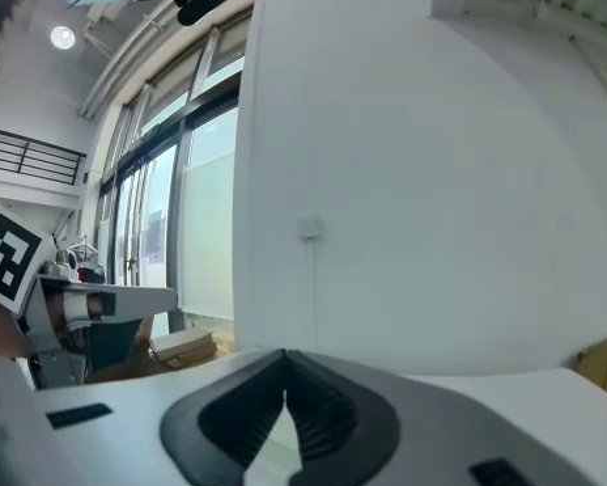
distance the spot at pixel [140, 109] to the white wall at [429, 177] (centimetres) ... 428.0
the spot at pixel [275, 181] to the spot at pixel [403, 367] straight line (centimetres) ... 86.8
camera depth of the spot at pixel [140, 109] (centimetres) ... 242.1
